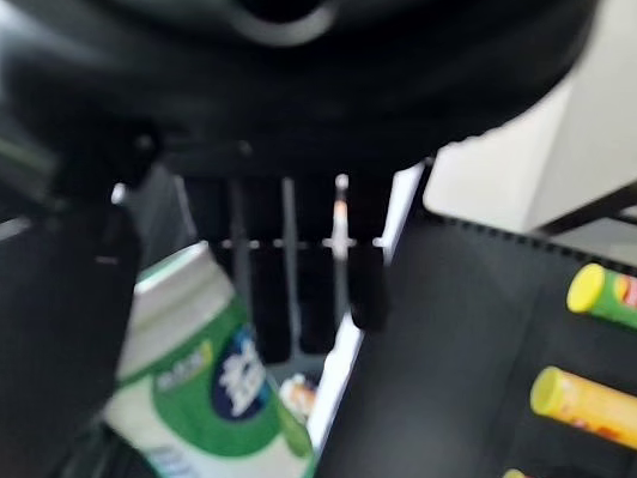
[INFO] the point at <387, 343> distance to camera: 63.3 centimeters
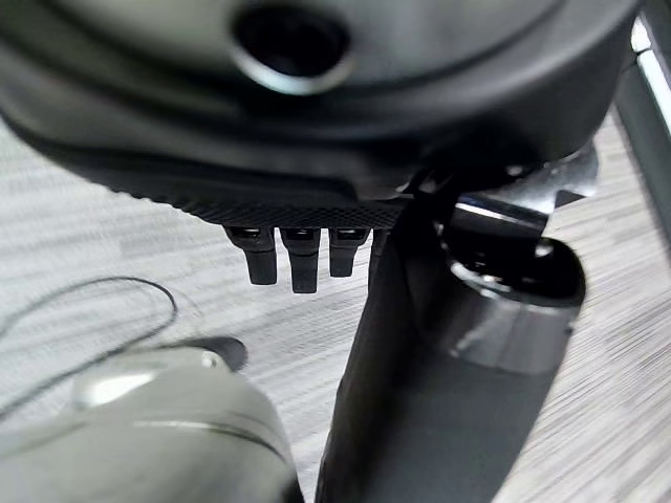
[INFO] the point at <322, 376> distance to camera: 59.9 centimeters
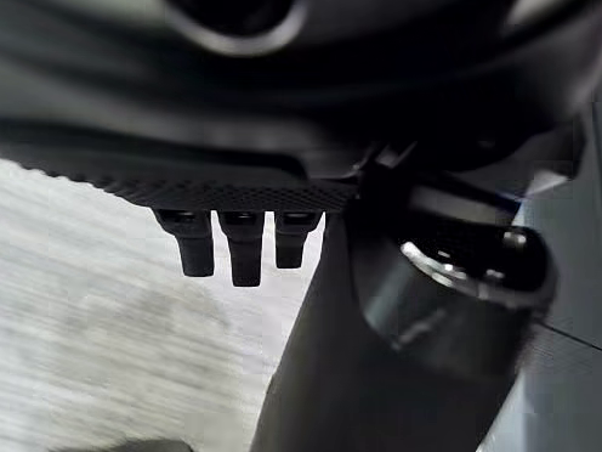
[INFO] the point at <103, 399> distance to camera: 50.5 centimeters
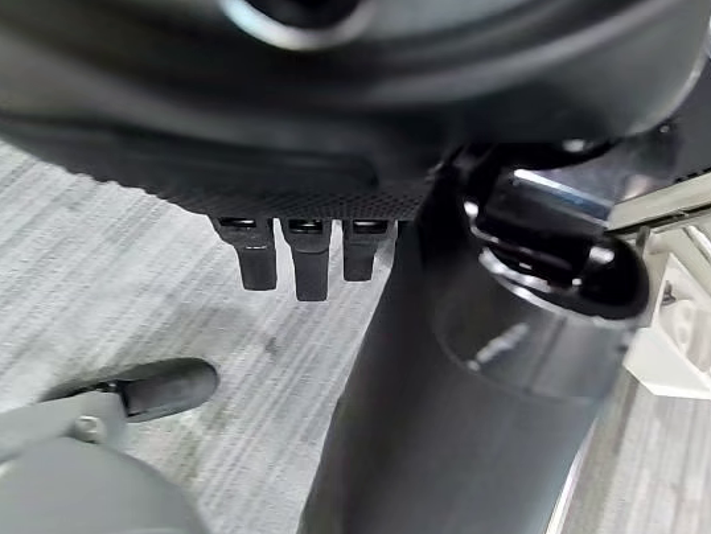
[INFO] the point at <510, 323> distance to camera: 6.7 centimeters
